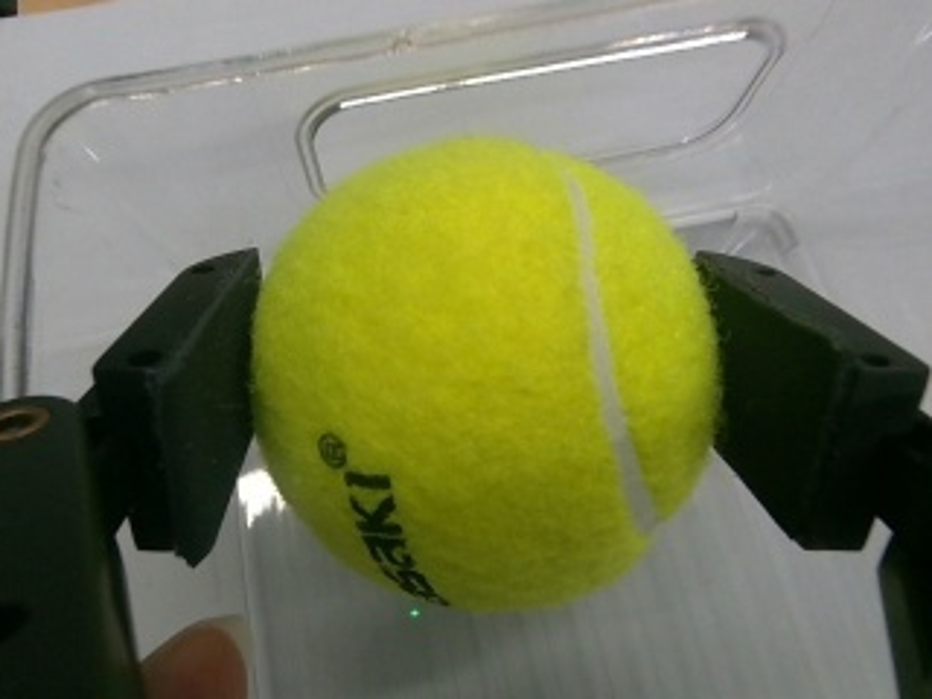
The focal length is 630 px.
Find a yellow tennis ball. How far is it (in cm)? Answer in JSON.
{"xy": [484, 374], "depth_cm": 7.3}
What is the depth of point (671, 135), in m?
0.175
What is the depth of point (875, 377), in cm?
7.3
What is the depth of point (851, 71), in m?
0.182
